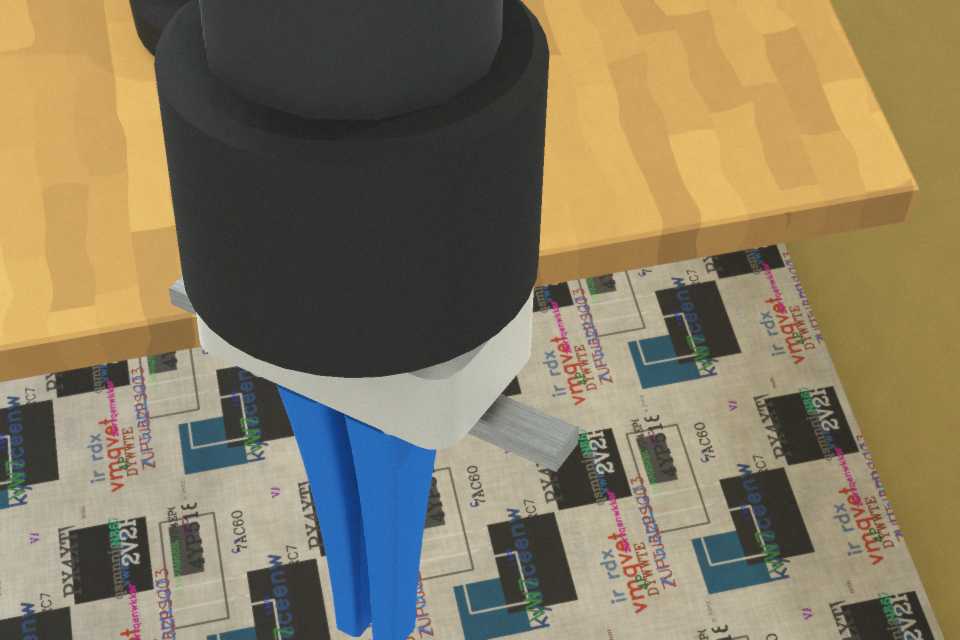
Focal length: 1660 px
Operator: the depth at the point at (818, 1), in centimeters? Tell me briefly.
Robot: 92.9 centimetres, roughly.
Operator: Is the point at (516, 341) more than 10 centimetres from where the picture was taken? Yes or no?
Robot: yes
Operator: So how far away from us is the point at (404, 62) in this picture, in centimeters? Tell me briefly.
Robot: Around 28.7 centimetres.
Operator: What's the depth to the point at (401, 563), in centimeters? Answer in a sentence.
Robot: It's roughly 40.1 centimetres from the lens.
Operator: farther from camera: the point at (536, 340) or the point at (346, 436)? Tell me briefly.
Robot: Probably the point at (536, 340).
